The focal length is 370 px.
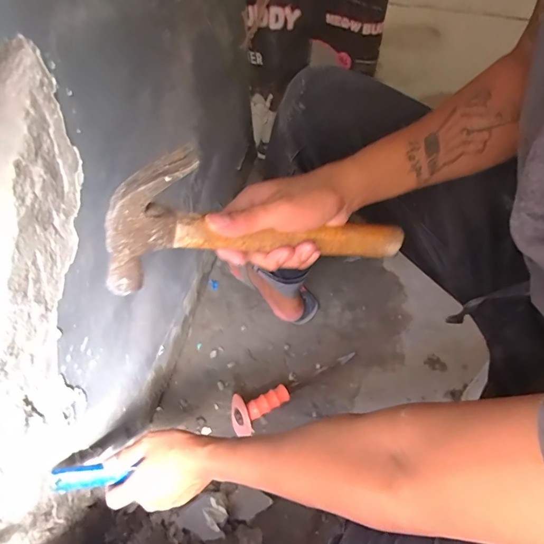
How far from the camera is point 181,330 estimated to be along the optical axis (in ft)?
2.453

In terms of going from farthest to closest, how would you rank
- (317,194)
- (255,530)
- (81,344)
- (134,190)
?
(255,530), (81,344), (317,194), (134,190)

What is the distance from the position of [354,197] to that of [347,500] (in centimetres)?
23.5

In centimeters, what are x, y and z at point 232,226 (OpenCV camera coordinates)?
(-3.1, -3.5, 29.2)

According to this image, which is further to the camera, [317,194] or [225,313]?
[225,313]

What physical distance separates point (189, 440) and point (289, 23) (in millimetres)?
830

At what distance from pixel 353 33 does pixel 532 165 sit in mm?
664

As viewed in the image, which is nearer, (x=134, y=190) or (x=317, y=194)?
(x=134, y=190)

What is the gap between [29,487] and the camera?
42.5cm

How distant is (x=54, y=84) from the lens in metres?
0.394

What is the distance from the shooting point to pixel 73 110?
42.3 centimetres

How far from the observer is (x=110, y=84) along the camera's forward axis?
0.497m

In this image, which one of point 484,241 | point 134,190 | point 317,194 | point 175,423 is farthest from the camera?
point 175,423

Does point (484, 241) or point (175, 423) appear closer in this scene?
point (484, 241)

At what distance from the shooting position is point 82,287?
469mm

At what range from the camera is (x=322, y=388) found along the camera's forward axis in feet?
2.228

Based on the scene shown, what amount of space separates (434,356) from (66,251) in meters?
0.643

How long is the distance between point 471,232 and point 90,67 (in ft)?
1.587

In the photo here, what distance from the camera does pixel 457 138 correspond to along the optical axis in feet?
1.112

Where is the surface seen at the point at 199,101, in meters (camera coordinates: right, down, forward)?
(-0.150, -0.354, 0.778)

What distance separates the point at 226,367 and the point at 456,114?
0.560m

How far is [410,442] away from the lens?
0.768 feet

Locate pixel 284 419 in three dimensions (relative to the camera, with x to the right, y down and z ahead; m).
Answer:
(0.022, 0.255, 0.649)
